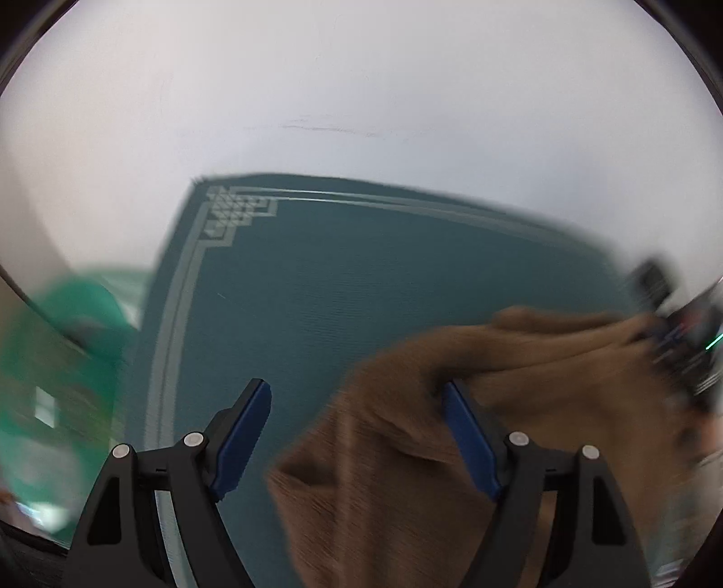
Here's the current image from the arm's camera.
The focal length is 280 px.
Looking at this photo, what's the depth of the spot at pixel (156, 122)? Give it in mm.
183 millimetres.

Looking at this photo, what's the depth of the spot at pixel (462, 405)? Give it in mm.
92 millimetres.

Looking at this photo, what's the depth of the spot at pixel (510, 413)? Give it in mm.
167 millimetres.

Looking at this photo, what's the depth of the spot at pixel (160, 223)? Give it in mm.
300 millimetres.

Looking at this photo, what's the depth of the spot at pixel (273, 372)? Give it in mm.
181 millimetres.

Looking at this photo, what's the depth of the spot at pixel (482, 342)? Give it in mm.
176 millimetres.

